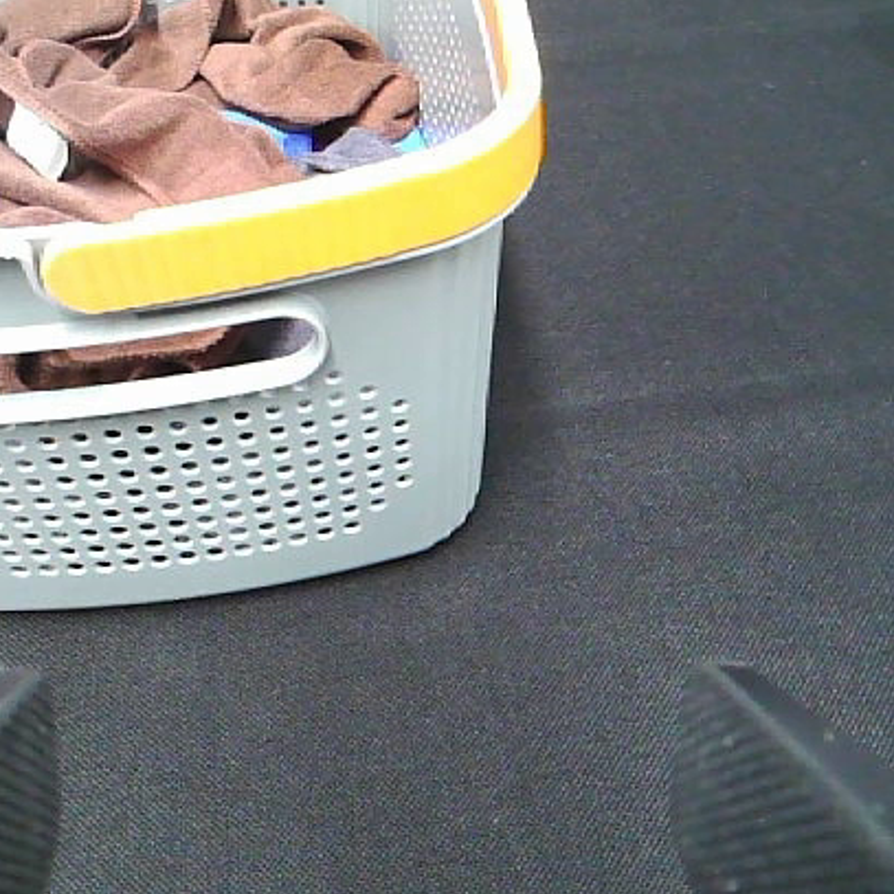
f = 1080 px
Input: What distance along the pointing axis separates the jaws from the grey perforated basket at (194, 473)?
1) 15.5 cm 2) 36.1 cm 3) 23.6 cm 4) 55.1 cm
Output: 3)
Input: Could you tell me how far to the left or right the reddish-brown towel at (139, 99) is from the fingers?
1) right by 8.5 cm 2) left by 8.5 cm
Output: 2)
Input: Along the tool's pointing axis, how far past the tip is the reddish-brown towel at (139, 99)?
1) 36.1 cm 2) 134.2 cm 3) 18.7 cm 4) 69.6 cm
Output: 1)
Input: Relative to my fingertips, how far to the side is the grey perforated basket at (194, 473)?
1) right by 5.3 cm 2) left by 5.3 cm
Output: 2)
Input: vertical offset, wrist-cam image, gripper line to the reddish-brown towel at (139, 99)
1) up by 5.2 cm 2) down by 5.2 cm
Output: 1)
